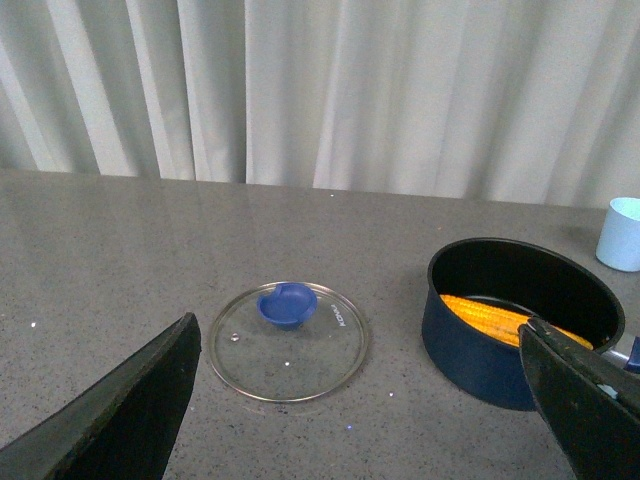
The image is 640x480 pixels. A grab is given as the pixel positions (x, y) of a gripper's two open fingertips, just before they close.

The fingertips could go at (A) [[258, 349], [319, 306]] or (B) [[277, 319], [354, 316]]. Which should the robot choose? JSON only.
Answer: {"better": "A", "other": "finger_hits_object"}

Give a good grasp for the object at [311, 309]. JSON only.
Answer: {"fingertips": [[248, 327], [326, 323]]}

